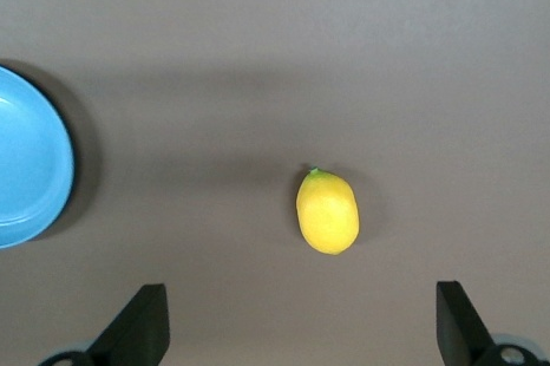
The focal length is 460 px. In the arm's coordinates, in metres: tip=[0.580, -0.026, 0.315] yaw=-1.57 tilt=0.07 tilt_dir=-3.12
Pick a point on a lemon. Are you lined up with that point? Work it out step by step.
Lemon: at (326, 203)
Going straight down, the gripper lands at: (319, 123)
Offset right in the image ~ 0.007 m
Offset up in the image ~ -0.069 m
Image right, in the arm's axes = (cos(yaw), sin(yaw)) = (cos(-1.57), sin(-1.57)) = (0.001, -1.000)
Image up, in the arm's axes = (-sin(yaw), cos(yaw)) = (1.000, 0.001)
Move = offset right * image right + offset up * image up = 0.007 * (0.001, -1.000) + (-0.069) * (1.000, 0.001) = (-0.069, -0.007) m
Target = tip + move = (0.580, -0.026) + (-0.069, -0.007) = (0.511, -0.033) m
Distance to move = sqrt((-0.069)**2 + (-0.007)**2) = 0.069 m
Lined up (within 0.02 m)? 0.069 >= 0.02, so no
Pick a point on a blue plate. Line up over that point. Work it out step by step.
Blue plate: at (12, 143)
Going straight down, the gripper lands at: (319, 123)
Offset right in the image ~ -0.319 m
Offset up in the image ~ -0.017 m
Image right, in the arm's axes = (cos(yaw), sin(yaw)) = (cos(-1.57), sin(-1.57)) = (0.001, -1.000)
Image up, in the arm's axes = (-sin(yaw), cos(yaw)) = (1.000, 0.001)
Move = offset right * image right + offset up * image up = -0.319 * (0.001, -1.000) + (-0.017) * (1.000, 0.001) = (-0.017, 0.319) m
Target = tip + move = (0.580, -0.026) + (-0.017, 0.319) = (0.563, 0.293) m
Distance to move = sqrt((-0.017)**2 + 0.319**2) = 0.319 m
Lined up before the move (within 0.02 m)? 0.319 >= 0.02, so no
